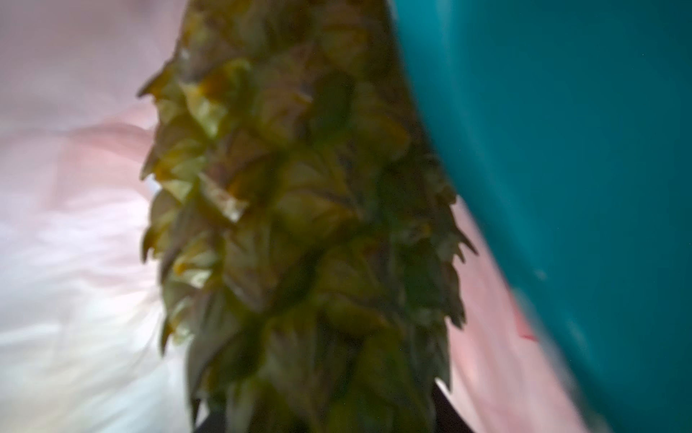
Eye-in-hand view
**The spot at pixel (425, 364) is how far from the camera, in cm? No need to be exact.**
7 centimeters

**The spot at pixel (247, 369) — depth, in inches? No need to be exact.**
2 inches

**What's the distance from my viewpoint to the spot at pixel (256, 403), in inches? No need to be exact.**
2 inches

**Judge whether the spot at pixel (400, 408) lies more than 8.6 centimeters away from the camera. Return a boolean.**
false

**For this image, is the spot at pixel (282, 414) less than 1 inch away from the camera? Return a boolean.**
false

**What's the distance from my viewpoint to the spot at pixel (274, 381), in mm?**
55 millimeters

